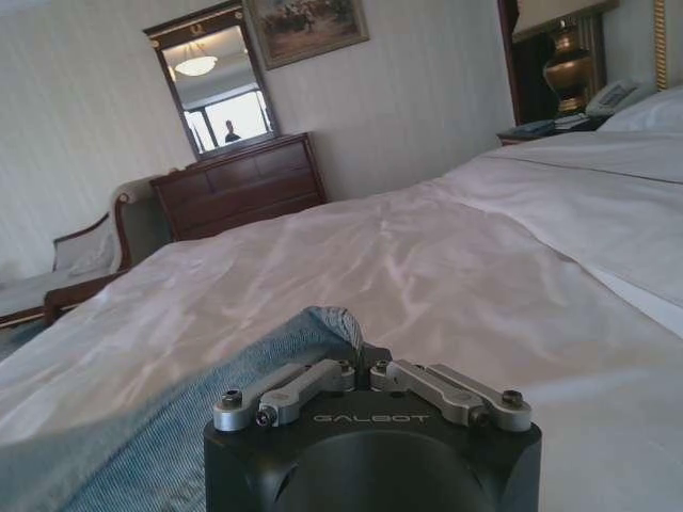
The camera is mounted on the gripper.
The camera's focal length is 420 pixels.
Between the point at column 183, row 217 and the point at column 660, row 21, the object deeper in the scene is the point at column 183, row 217.
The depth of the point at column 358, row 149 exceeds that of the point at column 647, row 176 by 2.7 meters.
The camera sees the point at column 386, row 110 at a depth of 3.2 meters.
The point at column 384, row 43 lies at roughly 3.1 meters from the camera.
